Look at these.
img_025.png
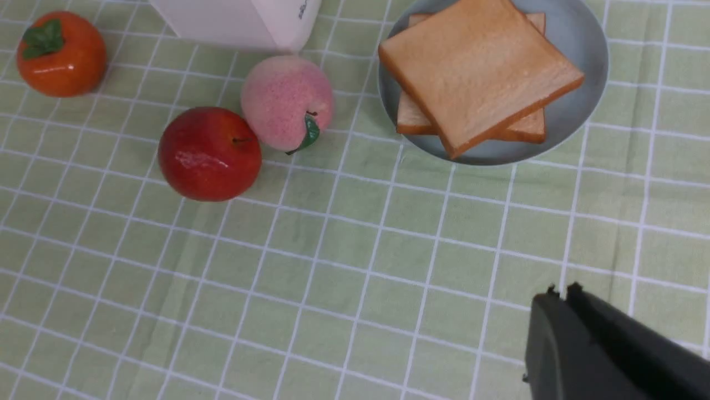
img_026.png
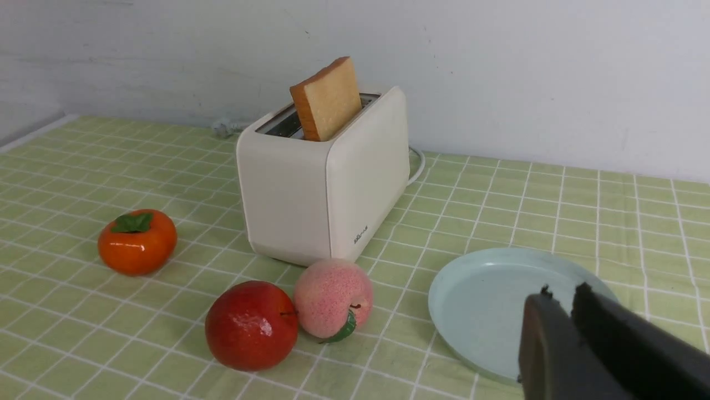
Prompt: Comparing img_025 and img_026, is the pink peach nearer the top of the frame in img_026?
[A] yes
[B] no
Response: B

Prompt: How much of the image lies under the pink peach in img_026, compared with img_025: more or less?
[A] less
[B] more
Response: A

